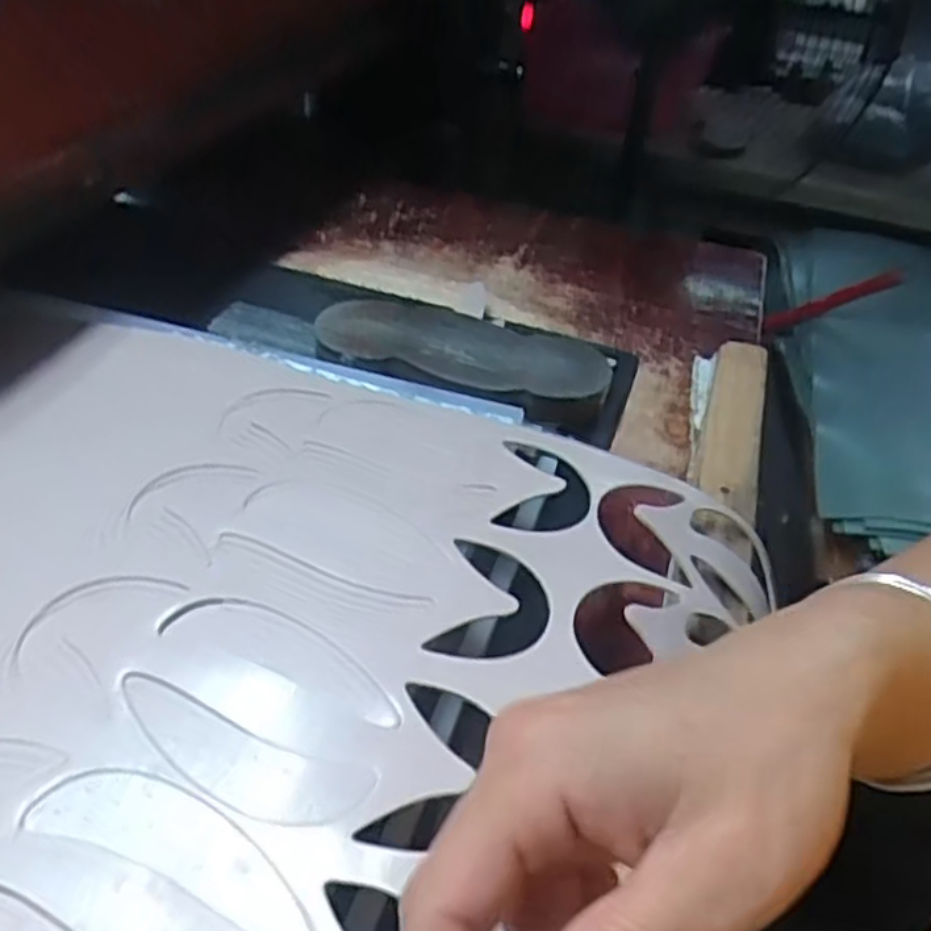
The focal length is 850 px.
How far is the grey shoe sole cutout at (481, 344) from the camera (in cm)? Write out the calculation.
Edge pixels: (316, 316), (608, 388)
Actual size ~ 20.2 cm
Size in pixels = sqrt((608 - 316)**2 + (388 - 316)**2) = 301 px
Distance = focal length * actual size / size in pixels = 850 * 20.2 / 301 = 57.0 cm
